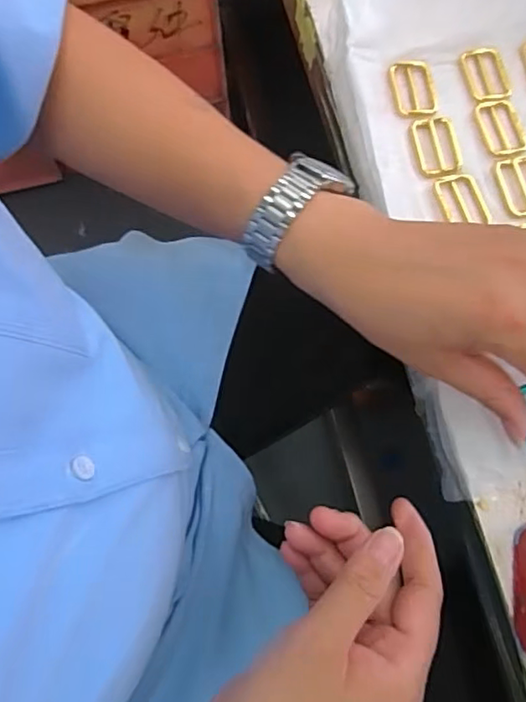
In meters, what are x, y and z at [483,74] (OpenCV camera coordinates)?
(0.164, -0.205, 0.422)

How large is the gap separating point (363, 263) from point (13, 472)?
183 mm

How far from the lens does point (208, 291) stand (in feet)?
1.570

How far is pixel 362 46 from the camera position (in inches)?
15.83

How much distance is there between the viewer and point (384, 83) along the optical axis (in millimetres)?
415

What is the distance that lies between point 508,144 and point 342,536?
0.962ft

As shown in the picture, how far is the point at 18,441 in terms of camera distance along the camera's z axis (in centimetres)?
22.9

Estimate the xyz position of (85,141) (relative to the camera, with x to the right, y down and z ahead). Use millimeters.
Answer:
(-104, -124, 340)

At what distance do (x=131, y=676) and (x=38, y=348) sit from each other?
184 millimetres

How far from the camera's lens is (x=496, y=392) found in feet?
0.996

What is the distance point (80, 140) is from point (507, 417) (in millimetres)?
289

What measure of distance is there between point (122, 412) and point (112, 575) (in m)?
0.076

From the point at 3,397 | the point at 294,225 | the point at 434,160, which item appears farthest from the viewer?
the point at 434,160

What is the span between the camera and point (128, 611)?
284mm

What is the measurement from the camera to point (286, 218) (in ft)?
1.042

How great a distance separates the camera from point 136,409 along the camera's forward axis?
1.006 feet

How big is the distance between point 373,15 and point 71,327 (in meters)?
0.314

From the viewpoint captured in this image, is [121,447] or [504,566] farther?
[504,566]

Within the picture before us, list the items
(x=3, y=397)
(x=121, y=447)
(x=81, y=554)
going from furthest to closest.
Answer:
(x=121, y=447) > (x=81, y=554) > (x=3, y=397)

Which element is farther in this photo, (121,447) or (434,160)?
(434,160)

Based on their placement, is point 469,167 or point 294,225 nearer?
point 294,225

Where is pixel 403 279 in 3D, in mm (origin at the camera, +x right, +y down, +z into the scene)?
(68, -35, 278)

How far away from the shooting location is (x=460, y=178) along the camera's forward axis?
0.396m
